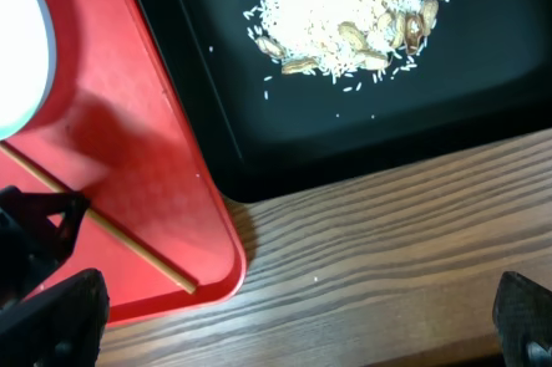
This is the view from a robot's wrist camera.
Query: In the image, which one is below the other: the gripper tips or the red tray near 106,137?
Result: the gripper tips
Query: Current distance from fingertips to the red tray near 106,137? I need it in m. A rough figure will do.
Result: 0.30 meters
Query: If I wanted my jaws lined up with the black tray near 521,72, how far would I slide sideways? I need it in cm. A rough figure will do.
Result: right: 15 centimeters
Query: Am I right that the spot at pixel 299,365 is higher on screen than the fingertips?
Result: no
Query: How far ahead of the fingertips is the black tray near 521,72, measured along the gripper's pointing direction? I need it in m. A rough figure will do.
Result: 0.20 meters
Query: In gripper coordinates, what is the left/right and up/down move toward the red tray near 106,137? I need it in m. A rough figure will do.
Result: left: 0.17 meters; down: 0.07 meters
